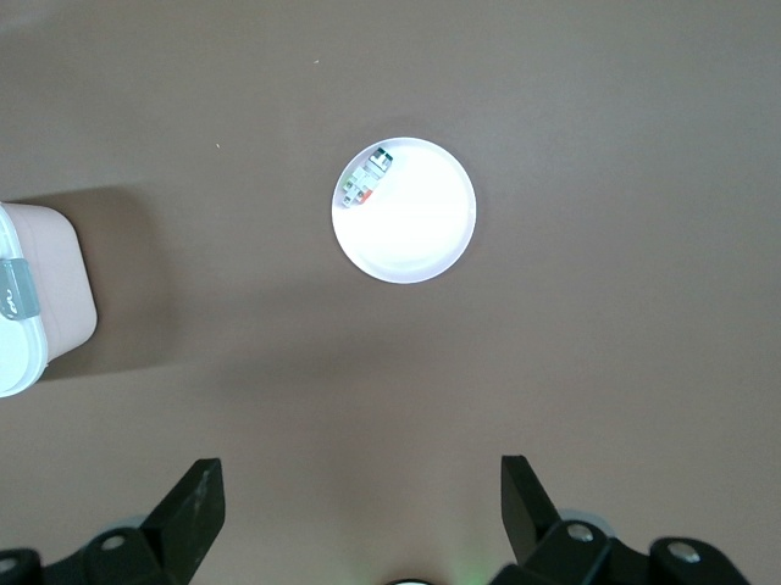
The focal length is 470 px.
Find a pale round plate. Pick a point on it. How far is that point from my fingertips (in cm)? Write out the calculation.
Where the fingertips would meet: pixel (361, 466), depth ≈ 16.4 cm
Pale round plate: pixel (421, 239), depth ≈ 61.9 cm
Ahead = object depth - fingertip depth = 61.9 - 16.4 = 45.5 cm
Right of the fingertips ≈ 4.8 cm
Down from the fingertips ≈ -13.2 cm
Distance = sqrt(ahead^2 + right^2 + down^2) = sqrt(45.5^2 + 4.8^2 + (-13.2)^2) = 47.6 cm
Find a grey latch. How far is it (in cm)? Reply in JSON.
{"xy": [11, 287], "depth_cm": 49.9}
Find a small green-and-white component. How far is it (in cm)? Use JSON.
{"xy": [366, 178], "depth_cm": 57.9}
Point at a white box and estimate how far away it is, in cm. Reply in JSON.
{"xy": [37, 300], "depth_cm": 51.7}
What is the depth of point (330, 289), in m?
0.642
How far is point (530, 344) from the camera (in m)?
0.641
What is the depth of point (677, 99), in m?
0.576
